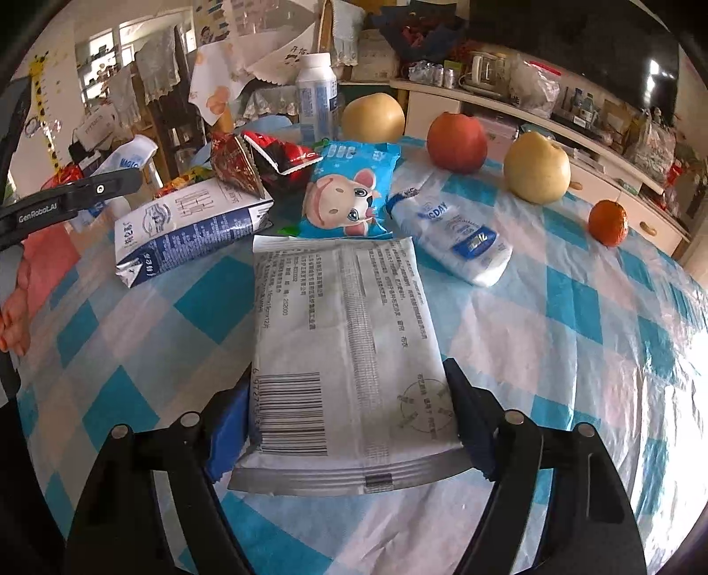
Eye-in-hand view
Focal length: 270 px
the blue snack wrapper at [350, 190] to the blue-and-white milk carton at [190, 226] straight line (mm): 112
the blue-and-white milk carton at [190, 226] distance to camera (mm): 158
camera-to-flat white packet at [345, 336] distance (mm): 104
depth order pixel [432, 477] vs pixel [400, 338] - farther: pixel [400, 338]
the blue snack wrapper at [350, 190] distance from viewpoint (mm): 171
